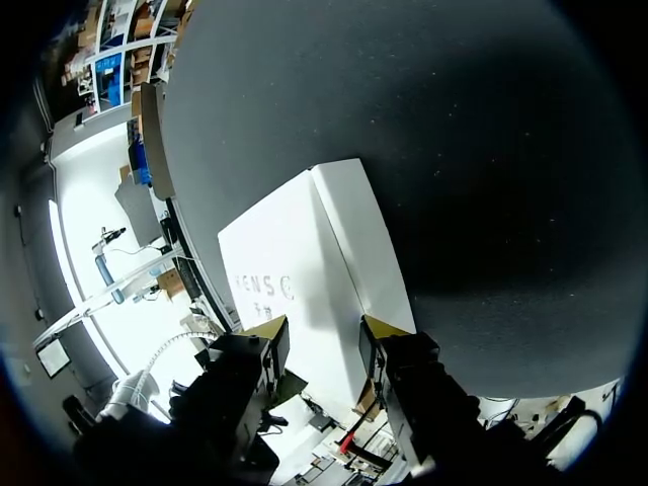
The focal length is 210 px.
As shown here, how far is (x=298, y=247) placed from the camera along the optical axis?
11.8 centimetres

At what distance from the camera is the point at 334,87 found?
0.110 metres

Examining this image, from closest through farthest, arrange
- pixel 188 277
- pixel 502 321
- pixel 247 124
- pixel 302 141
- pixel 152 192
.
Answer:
pixel 502 321
pixel 302 141
pixel 247 124
pixel 188 277
pixel 152 192

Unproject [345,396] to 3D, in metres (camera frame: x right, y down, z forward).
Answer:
(0.013, 0.108, 0.122)

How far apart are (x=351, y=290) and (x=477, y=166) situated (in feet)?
0.295

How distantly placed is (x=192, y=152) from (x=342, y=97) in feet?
1.152

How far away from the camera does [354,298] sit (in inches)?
4.19

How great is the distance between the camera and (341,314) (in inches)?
4.23

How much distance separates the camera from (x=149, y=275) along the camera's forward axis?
121.4 centimetres

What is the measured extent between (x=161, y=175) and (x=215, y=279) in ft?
4.499

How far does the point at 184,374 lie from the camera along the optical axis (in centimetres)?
229.6

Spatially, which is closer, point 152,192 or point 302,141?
point 302,141

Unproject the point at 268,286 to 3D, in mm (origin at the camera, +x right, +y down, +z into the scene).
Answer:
(-44, 32, 155)

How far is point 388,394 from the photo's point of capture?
59 millimetres

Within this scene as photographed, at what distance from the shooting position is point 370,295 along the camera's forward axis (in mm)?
108

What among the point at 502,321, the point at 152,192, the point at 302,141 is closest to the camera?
the point at 502,321

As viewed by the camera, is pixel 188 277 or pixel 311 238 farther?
pixel 188 277

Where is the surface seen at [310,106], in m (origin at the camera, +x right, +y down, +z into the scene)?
(-0.012, -0.097, 0.129)

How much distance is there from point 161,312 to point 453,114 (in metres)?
3.529

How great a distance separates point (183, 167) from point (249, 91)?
0.357 meters

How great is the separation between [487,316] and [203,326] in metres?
3.423

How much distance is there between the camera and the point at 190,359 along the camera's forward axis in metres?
2.421

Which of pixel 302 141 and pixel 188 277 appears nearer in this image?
pixel 302 141
